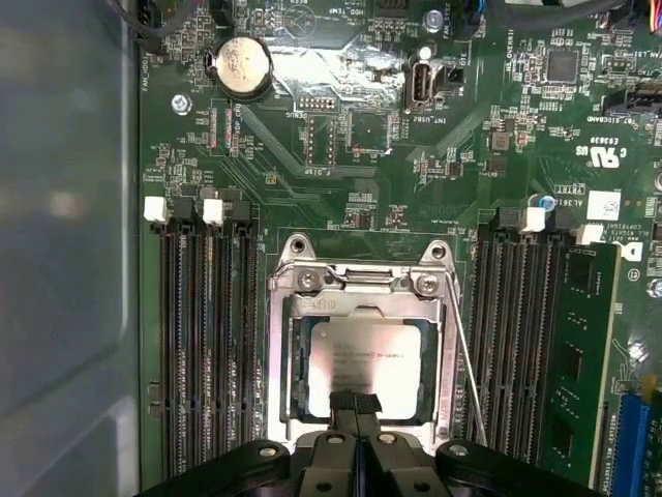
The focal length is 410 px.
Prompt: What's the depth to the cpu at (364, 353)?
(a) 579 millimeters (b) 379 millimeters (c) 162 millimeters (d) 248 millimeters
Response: c

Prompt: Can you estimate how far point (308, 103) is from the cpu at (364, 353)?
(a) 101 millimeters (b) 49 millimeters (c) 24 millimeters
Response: a

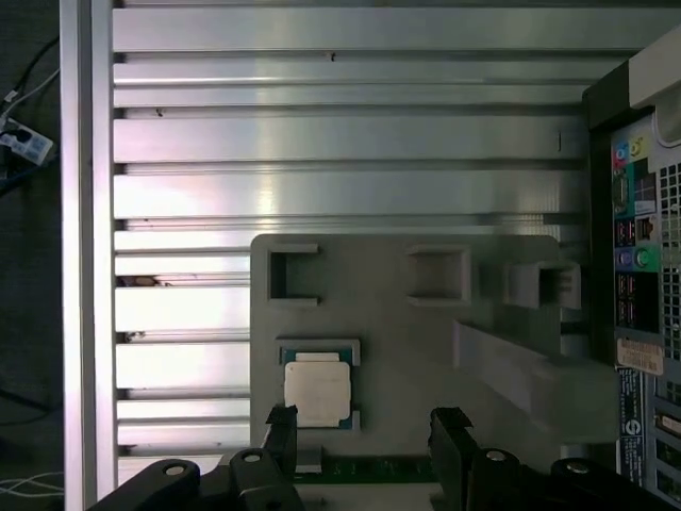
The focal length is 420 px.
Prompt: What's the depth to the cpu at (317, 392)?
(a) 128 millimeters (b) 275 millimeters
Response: b

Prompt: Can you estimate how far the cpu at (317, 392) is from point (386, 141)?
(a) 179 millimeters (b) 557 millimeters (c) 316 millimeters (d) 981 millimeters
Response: a

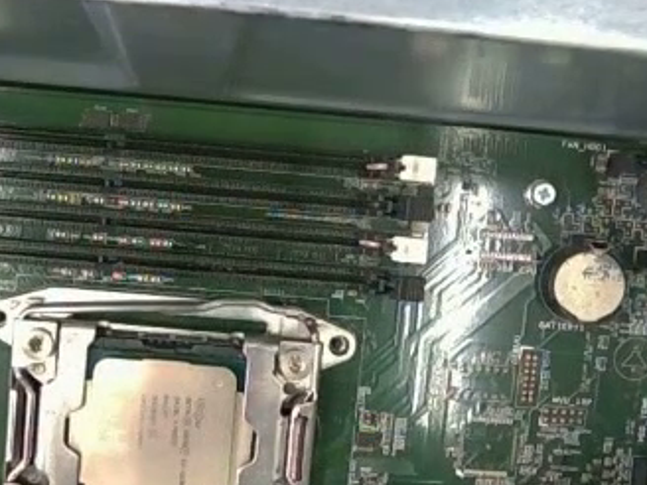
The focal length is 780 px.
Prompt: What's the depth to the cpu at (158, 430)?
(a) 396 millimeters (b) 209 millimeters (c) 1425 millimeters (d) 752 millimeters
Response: b

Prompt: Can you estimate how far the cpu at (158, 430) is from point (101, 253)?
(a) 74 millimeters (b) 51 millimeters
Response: b

